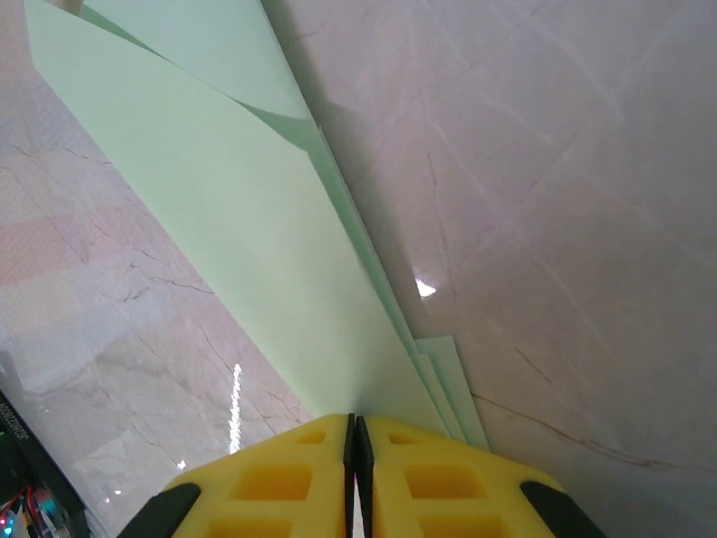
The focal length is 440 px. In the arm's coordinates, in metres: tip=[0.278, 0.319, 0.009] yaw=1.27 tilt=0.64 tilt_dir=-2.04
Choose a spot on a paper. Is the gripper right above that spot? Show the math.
Paper: pixel (240, 198)
Spot straight below the gripper: (363, 433)
Offset right in the image ≈ -0.027 m
Offset up in the image ≈ 0.048 m
Image right, in the arm's axes = (cos(yaw), sin(yaw)) = (cos(1.27), sin(1.27)) = (0.296, 0.955)
Image up, in the arm's axes = (-sin(yaw), cos(yaw)) = (-0.955, 0.296)
Move = offset right × image right + offset up × image up = -0.027 × (0.296, 0.955) + 0.048 × (-0.955, 0.296) = (-0.054, -0.012) m
Target = tip + move = (0.278, 0.319) + (-0.054, -0.012) = (0.224, 0.307) m
Distance to move = √((-0.054)² + (-0.012)²) = 0.055 m
Lined up (within 0.02 m)? 0.055 ≥ 0.02, so no
